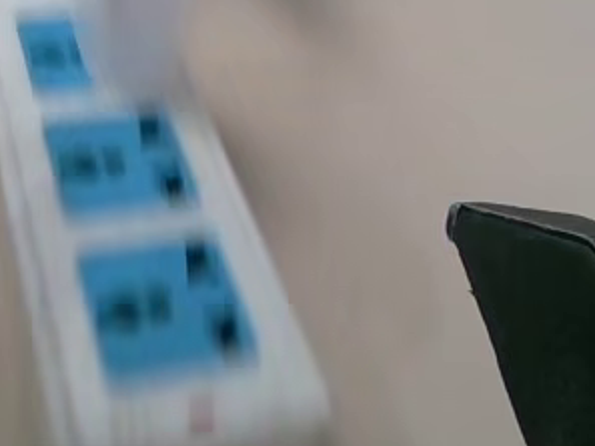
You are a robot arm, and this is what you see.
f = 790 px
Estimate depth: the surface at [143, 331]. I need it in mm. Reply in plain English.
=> The depth of the surface at [143, 331] is 170mm.
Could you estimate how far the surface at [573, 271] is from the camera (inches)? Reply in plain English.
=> In this image, the depth of the surface at [573, 271] is roughly 3.3in.
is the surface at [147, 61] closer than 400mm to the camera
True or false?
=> True
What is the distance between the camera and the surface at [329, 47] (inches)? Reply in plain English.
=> Measured from the camera, the surface at [329, 47] is 11.4in away.
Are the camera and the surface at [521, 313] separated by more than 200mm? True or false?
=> False
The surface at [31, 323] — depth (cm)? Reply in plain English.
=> The surface at [31, 323] appears at a camera distance of 16.9cm.
